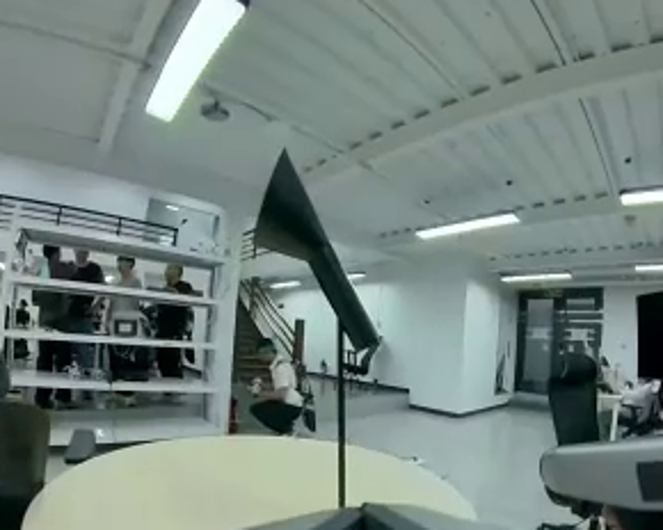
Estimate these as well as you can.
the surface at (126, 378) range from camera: 10 ft
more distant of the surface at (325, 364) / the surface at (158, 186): The surface at (325, 364)
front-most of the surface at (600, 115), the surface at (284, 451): The surface at (284, 451)
